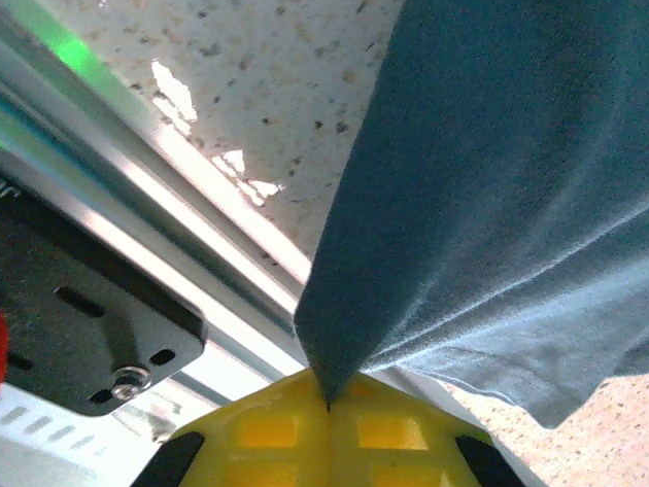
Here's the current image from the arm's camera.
<question>Please identify which of the spot at (174, 387) and the spot at (112, 39) is nearest the camera.</question>
<answer>the spot at (112, 39)</answer>
<question>Tell me the distance between the camera and the spot at (258, 261). (Unit: inches) Roughly is fine.</question>
<answer>5 inches</answer>
<question>Find the depth of the spot at (81, 328). (Unit: inches) Roughly is fine.</question>
<answer>5 inches</answer>
<question>Estimate the real-world distance between the spot at (430, 37) and the spot at (258, 261). (Unit: inches) Roughly is fine.</question>
<answer>3 inches</answer>
<question>camera to the spot at (206, 171) distance pls
(Unit: inches) Roughly is fine.</question>
<answer>5 inches</answer>
<question>Range to the spot at (430, 37) (inches)? Roughly is fine.</question>
<answer>4 inches</answer>
<question>Find the depth of the spot at (380, 97). (Unit: inches) Roughly is fine.</question>
<answer>4 inches</answer>
